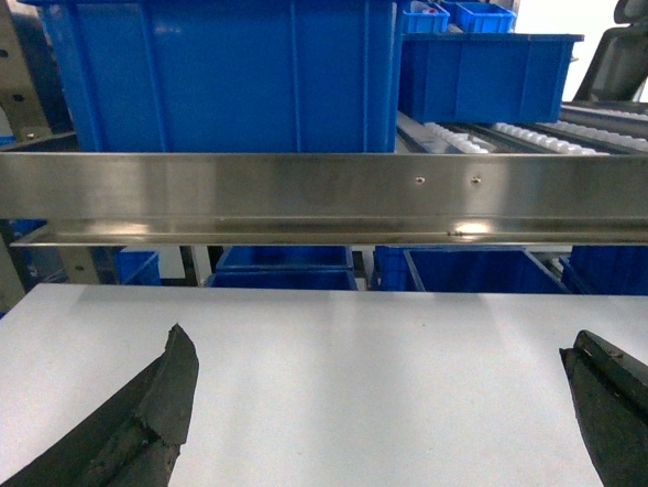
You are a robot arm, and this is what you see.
<question>How far back from the lens is the spot at pixel (571, 35)? No need to be exact.</question>
<answer>Roughly 844 mm</answer>
<question>Is the spot at pixel (619, 88) further back in the scene than the spot at pixel (160, 448)? (yes/no)</question>
<answer>Yes</answer>
<question>What depth does the camera see the spot at pixel (361, 159) at? No need to be exact.</question>
<answer>Roughly 448 mm</answer>
<question>Am I right that the spot at pixel (196, 370) is closer to the camera than the spot at pixel (95, 276), or not? (yes/no)</question>
<answer>Yes</answer>
<question>camera to the spot at pixel (237, 441) distance pls
No need to be exact.</question>
<answer>Roughly 376 mm</answer>
<question>If you measured straight from the spot at pixel (95, 276) to the spot at pixel (237, 441) with a ruler, what would you get? No need to be exact.</question>
<answer>Roughly 441 mm</answer>
